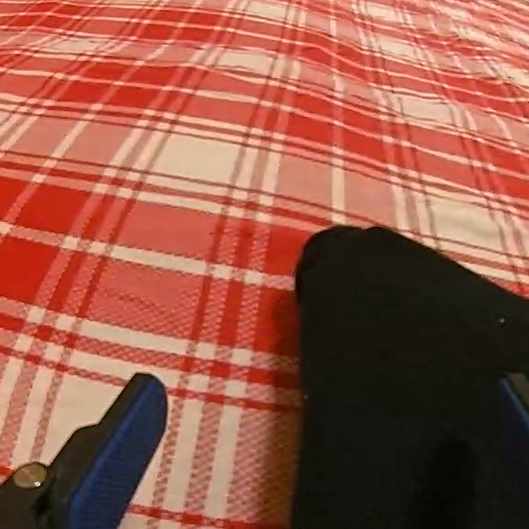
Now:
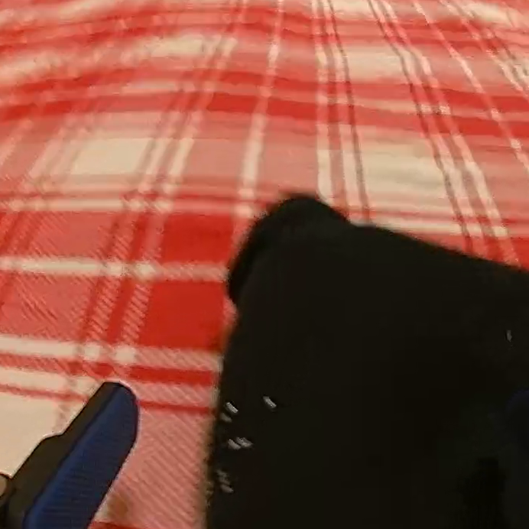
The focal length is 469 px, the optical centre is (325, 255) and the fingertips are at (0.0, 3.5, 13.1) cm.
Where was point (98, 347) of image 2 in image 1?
[207, 345]
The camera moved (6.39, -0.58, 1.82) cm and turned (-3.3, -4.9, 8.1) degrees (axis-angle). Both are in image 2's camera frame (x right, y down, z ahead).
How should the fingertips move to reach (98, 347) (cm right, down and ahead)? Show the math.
In image 1: (207, 345)
Lens distortion: too large to triangulate
Depth ≈ 16.7 cm
Right of the camera ≈ -9.0 cm
Down from the camera ≈ 3.6 cm
From the fingertips = (right, down, depth) - fingertips = (-9.0, 3.6, 16.7) - (0.0, 3.5, 13.1) = (-9.0, 0.1, 3.6) cm
Would closing now pinch that exact spot? no
